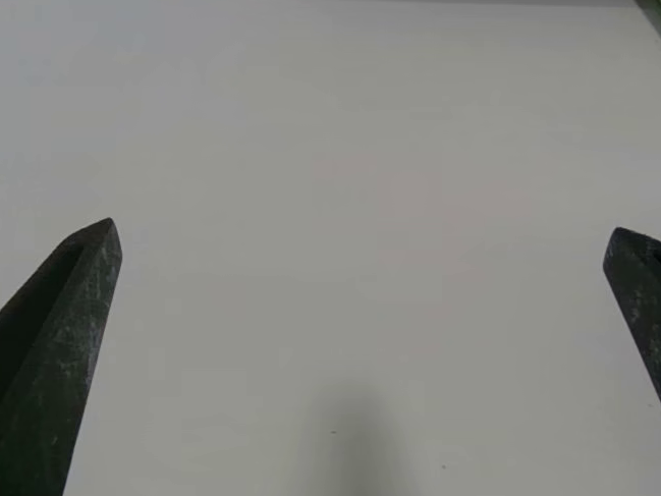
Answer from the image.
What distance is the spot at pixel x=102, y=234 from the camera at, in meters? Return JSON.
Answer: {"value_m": 0.114}
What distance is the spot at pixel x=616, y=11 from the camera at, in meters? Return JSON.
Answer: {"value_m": 0.405}
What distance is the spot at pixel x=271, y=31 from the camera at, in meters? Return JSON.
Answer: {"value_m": 0.374}
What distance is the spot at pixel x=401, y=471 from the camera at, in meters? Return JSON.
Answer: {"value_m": 0.186}
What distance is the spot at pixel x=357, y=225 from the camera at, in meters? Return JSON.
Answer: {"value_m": 0.259}
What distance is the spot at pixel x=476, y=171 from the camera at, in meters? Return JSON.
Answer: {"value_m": 0.286}
